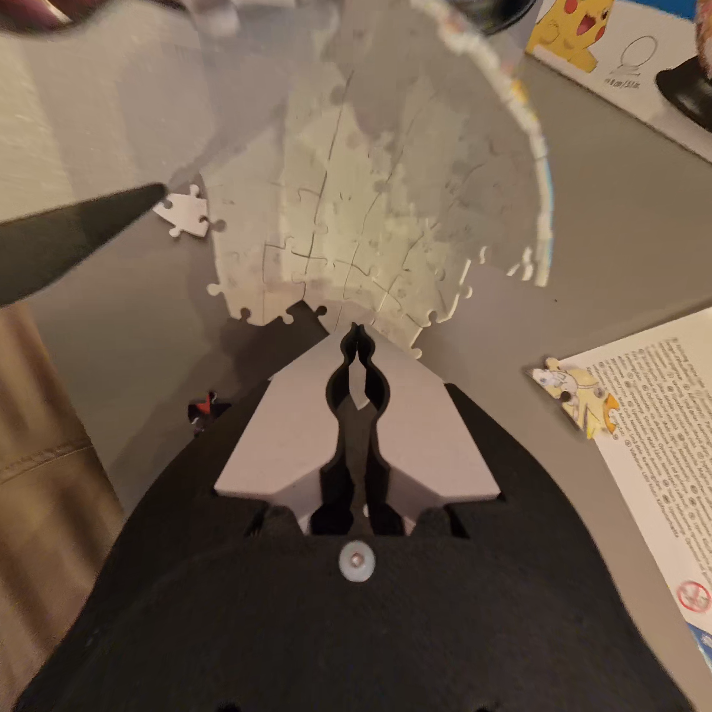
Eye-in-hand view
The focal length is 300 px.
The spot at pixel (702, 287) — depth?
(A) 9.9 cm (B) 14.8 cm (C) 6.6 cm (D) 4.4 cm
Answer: B
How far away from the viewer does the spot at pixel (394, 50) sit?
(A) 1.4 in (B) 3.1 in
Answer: B
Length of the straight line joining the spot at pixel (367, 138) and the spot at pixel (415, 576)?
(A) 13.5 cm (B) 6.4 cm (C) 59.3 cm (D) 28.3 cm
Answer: A
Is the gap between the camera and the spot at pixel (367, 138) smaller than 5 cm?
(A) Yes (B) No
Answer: B
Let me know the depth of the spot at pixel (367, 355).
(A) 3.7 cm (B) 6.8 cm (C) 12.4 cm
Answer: C
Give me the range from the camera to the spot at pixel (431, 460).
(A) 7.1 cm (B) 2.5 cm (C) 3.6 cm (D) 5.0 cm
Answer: A
